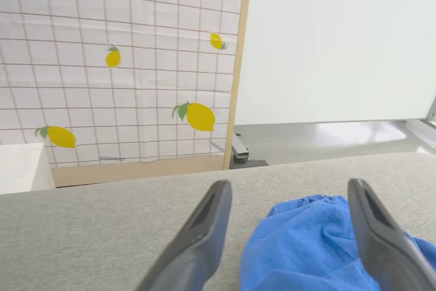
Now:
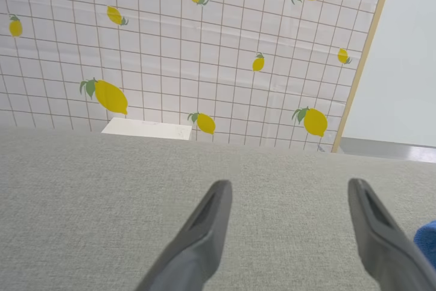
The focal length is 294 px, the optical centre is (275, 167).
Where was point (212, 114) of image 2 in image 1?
[68, 125]
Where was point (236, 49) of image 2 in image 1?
[79, 44]
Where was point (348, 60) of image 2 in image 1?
[224, 45]
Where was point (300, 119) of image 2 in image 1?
[182, 116]
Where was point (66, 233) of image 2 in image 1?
out of view
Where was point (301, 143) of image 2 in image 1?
[189, 142]
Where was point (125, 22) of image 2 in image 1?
out of view
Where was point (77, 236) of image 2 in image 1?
out of view
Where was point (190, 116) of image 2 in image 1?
[38, 131]
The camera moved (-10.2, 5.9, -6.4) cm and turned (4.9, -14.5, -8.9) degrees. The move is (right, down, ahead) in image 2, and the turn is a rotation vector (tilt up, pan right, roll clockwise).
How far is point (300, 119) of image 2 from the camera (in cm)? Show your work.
Match in image 1: (182, 116)
Lens distortion: small
Without the rotation = (182, 116) rotated by (-4.9, 14.5, 8.9) degrees = (266, 136)
Parallax in x = 266 - 300 = -34 px
Pixels from centre = 266 - 275 = -9 px
Depth = (focal length × move right - pixels from centre × move ahead) / parallax = (294 × (-10.2) - (-9) × (-6.4)) / (-34) = (-2998.8 - 57.6) / (-34) = -3056.4 / (-34) = 89.9 cm
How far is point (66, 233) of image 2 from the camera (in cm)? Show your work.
Match in image 1: out of view, so can't triangulate
Estimated depth ≈ 21.6 cm
